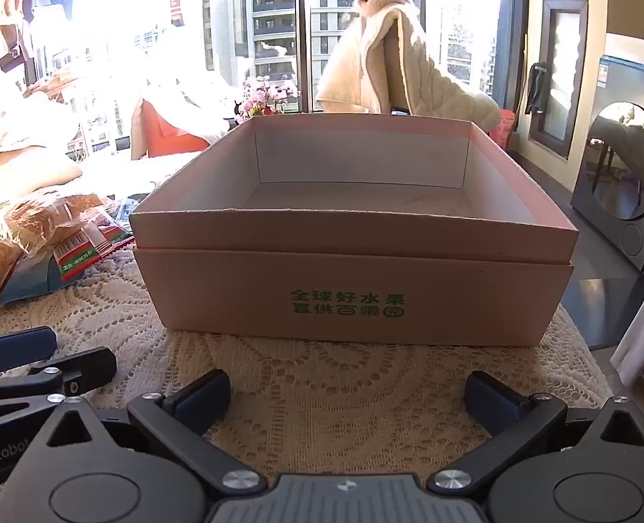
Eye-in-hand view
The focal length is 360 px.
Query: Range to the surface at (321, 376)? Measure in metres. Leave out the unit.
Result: 0.15
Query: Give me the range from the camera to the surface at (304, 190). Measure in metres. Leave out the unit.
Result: 0.31
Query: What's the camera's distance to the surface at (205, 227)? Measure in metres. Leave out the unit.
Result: 0.14
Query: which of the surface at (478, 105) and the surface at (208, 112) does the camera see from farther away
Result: surface at (208, 112)
